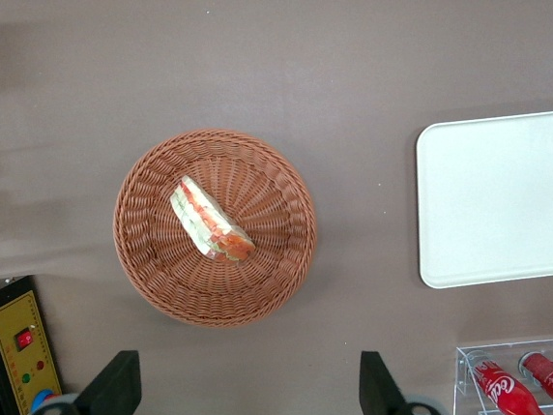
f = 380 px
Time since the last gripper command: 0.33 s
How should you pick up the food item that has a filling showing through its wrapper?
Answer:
Grip it gently across its narrow sides so that it doesn't get squashed.
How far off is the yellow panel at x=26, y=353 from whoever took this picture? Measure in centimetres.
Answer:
Roughly 56.3cm.
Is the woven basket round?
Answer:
Yes, the woven basket is round.
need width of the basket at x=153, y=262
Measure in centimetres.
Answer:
29.3cm, roughly.
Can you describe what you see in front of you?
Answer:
I see a plain grey-brown surface viewed from above, with a round woven basket holding a wrapped sandwich-like item. A white rectangular tray is at the right, and red bottles lie in a clear container at the lower right. A black and yellow box with a red switch is at the lower left, and dark gripper fingers show at the bottom edge.
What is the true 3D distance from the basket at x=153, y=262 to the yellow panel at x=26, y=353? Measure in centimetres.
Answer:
Close to 23.0cm.
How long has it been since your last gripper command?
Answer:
It has been 0.33 seconds since my last gripper command.
